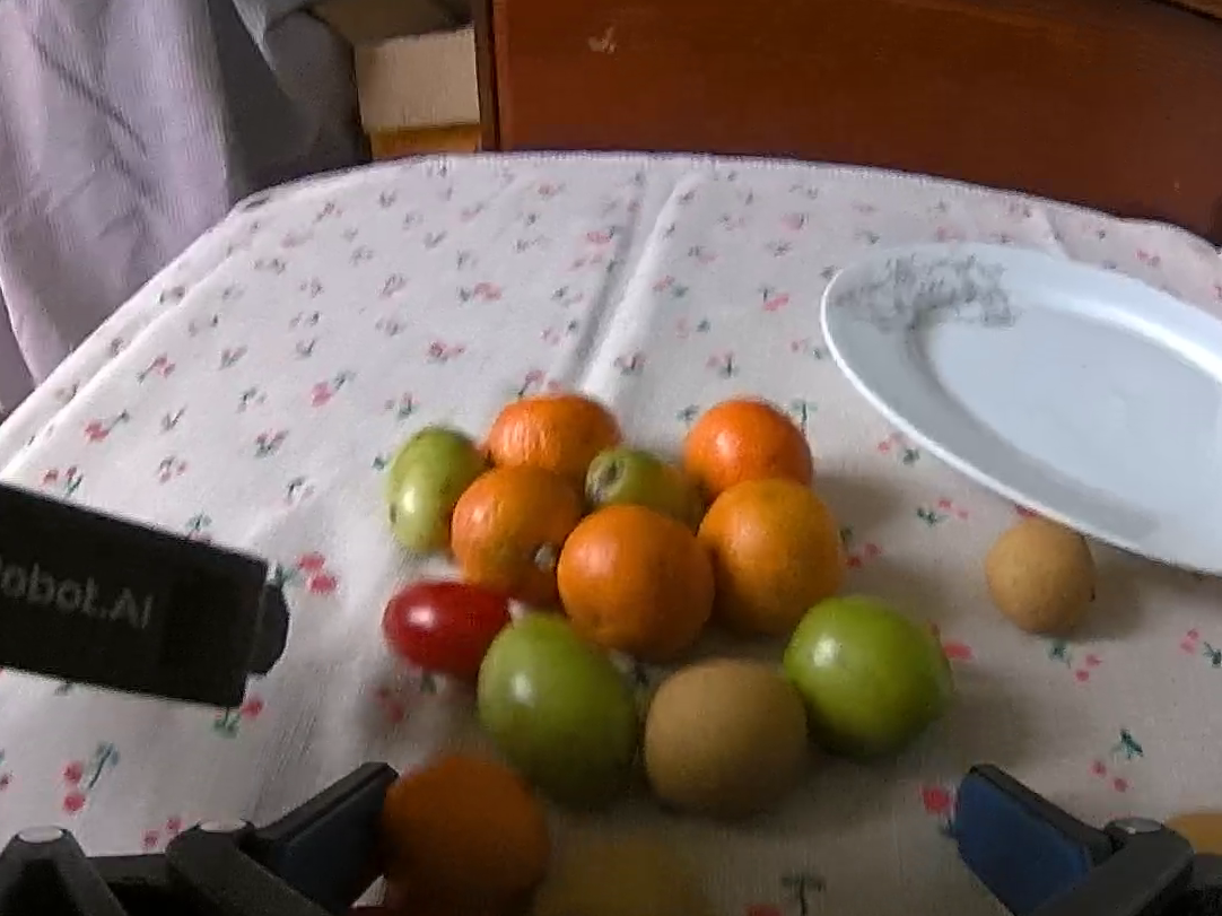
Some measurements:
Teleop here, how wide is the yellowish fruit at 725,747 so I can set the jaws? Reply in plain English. The yellowish fruit at 725,747: about 29 mm.
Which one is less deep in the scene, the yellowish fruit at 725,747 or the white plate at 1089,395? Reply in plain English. It's the yellowish fruit.
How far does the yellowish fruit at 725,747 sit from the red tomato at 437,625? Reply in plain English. Around 65 mm, point to point.
